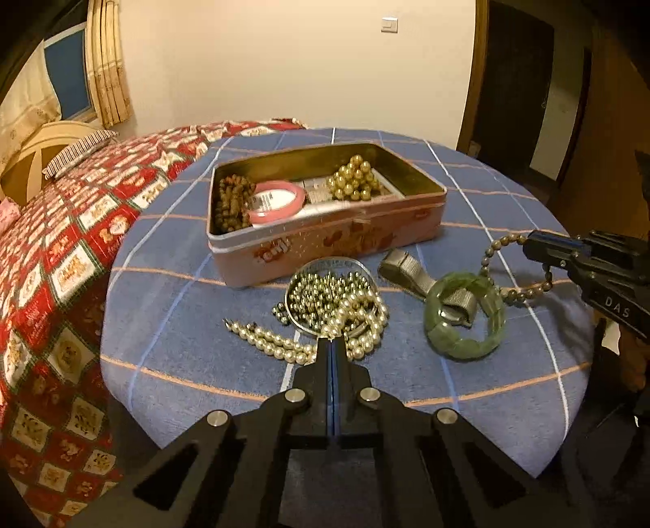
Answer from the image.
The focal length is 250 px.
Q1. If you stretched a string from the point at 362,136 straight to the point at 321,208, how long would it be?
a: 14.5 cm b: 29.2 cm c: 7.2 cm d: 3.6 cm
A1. b

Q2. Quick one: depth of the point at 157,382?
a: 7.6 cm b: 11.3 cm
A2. b

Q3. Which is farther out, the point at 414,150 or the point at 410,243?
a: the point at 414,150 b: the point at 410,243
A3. a

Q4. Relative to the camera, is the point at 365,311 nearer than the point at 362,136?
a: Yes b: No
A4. a

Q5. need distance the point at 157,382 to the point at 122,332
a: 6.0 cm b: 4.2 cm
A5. a

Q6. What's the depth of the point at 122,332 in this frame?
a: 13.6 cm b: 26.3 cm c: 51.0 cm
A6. a

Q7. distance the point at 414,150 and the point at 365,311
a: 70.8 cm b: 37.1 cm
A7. b

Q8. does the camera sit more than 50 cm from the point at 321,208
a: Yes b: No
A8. b

